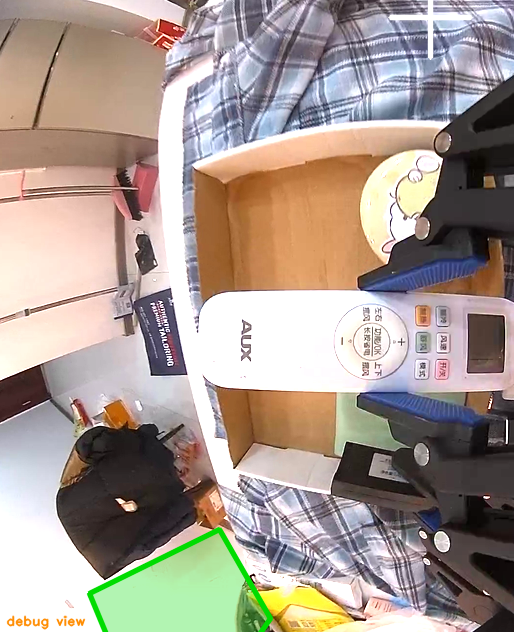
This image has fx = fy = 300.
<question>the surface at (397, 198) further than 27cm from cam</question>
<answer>No</answer>
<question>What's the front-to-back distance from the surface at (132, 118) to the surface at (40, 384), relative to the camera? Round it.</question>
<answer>225cm</answer>
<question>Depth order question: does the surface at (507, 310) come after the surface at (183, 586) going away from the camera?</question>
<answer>No</answer>
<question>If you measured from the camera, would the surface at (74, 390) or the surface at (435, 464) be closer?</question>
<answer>The surface at (435, 464)</answer>
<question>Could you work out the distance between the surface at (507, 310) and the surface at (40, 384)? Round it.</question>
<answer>445cm</answer>
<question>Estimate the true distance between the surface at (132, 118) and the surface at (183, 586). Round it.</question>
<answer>230cm</answer>
